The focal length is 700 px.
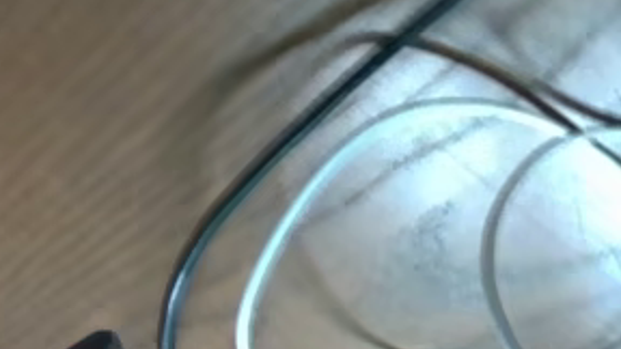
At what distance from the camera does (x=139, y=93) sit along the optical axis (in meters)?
0.190

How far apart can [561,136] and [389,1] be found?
0.189 ft

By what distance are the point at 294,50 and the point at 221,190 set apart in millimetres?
51

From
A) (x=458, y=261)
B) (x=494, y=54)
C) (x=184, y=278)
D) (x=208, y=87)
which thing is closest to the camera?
(x=494, y=54)

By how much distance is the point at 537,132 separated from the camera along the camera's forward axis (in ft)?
0.577

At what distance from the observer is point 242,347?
24.5 cm

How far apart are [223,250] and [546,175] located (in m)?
0.099

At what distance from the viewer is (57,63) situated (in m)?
0.189

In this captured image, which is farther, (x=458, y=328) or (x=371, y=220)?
(x=458, y=328)

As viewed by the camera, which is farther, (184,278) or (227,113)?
(184,278)

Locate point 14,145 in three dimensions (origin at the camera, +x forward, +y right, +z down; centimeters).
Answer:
(20.8, -8.2, -0.9)

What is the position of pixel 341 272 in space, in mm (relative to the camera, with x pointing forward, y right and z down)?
(217, 10, 30)

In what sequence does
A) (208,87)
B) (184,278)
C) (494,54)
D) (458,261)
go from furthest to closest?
(184,278) > (458,261) > (208,87) > (494,54)

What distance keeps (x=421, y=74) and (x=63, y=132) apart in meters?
0.100

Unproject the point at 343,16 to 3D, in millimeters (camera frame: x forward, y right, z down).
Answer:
(167, 8, -38)

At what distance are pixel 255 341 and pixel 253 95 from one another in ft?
0.314

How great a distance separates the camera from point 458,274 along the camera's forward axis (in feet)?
0.689

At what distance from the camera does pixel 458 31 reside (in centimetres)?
16.4

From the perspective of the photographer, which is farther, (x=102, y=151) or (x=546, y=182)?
(x=102, y=151)

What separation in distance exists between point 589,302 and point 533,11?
0.099m

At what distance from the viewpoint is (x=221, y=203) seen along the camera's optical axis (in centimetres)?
20.8

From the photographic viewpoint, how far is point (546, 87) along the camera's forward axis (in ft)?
0.551

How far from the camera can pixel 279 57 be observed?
0.177 meters
